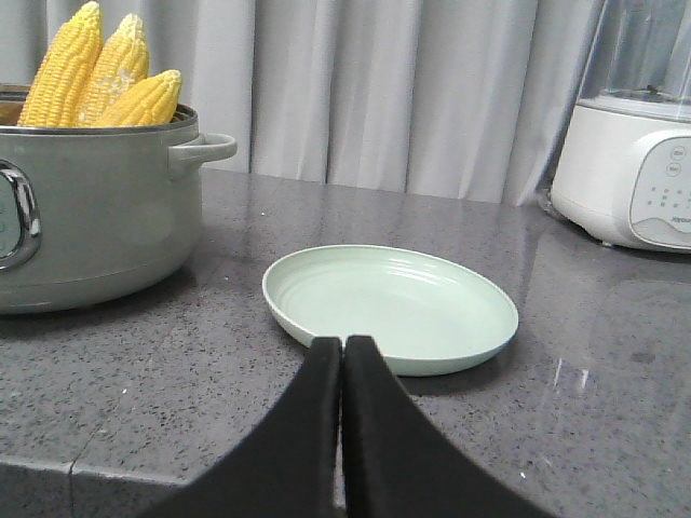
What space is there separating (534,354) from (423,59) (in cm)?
52.6

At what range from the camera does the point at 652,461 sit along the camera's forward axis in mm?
310

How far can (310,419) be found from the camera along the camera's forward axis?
8.2 cm

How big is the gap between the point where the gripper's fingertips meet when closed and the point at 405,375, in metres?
0.23

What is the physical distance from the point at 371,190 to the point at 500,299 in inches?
17.58

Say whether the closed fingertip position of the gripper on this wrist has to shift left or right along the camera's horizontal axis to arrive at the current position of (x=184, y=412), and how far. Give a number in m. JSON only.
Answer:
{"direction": "left", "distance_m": 0.091}

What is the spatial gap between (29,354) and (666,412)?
0.41 metres

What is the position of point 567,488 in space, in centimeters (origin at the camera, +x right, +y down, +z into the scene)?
(11.6, 12.9, 28.4)

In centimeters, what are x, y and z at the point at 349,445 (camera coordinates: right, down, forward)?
(0.1, 3.6, 9.5)

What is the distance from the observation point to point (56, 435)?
278 mm

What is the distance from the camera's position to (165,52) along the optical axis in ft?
2.67

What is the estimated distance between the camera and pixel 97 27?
503mm

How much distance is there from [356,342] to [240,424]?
0.21 metres

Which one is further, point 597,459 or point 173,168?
point 173,168

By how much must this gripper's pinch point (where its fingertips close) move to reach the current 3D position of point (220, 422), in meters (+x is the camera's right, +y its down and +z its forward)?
(-0.070, 0.071, 0.180)

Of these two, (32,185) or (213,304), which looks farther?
(213,304)

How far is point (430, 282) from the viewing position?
47.7cm

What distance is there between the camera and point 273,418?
0.08m

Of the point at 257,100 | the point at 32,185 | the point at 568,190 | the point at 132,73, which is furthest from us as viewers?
the point at 257,100

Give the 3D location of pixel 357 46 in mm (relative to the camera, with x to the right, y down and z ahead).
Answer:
(18, -291, 804)

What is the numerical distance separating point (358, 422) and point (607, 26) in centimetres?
81.5

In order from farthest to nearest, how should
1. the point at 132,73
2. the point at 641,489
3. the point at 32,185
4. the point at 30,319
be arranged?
the point at 132,73 > the point at 30,319 > the point at 32,185 > the point at 641,489

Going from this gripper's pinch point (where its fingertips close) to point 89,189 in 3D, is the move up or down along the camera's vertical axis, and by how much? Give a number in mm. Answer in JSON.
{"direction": "up", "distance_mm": 64}

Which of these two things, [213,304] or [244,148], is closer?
[213,304]

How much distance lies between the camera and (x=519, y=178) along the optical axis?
846 mm

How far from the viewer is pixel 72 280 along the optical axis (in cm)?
35.5

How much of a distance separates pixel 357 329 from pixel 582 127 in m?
0.48
